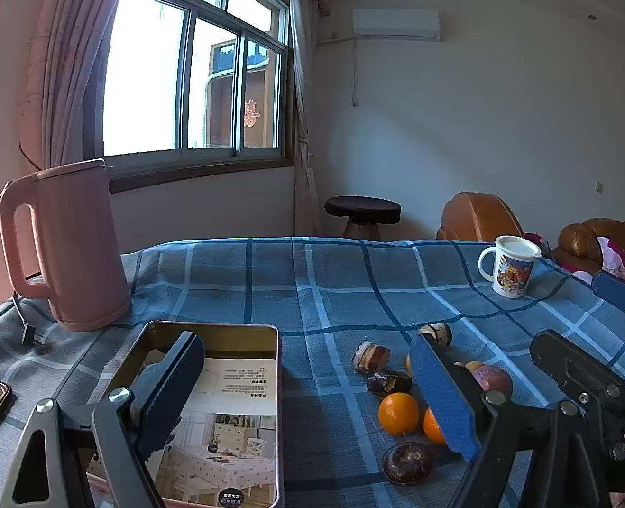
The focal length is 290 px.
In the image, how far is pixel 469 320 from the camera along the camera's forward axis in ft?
1.25

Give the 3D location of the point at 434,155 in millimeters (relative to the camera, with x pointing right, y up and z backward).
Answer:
(1089, 871, -2333)

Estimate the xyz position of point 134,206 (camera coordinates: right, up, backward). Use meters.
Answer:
(-0.788, 0.212, -1.110)

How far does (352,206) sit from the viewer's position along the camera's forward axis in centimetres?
223.4

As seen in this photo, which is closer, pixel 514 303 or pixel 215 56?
pixel 514 303

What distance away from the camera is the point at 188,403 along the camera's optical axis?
23.5cm

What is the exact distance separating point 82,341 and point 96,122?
100.4 cm

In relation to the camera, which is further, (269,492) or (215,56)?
(215,56)

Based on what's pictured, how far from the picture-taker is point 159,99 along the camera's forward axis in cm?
119.5

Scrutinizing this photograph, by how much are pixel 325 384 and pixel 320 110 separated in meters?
2.75

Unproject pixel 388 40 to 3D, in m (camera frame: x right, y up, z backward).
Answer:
(0.718, 1.974, -2.097)

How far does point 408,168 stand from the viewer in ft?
8.07

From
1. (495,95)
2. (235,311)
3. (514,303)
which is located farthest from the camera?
(495,95)

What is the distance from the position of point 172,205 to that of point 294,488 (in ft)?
4.67

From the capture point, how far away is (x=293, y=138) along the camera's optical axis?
2441mm

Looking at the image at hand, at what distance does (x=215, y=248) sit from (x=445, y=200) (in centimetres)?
241.2

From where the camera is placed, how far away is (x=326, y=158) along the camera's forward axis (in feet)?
8.89

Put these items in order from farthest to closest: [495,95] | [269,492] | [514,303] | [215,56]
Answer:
[495,95], [215,56], [514,303], [269,492]

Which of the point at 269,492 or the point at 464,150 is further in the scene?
the point at 464,150

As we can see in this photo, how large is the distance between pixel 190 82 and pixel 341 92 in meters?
1.58

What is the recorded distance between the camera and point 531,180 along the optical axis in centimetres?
203.2

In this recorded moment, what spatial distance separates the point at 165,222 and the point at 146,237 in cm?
14.0

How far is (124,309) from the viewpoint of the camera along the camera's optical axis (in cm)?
36.8
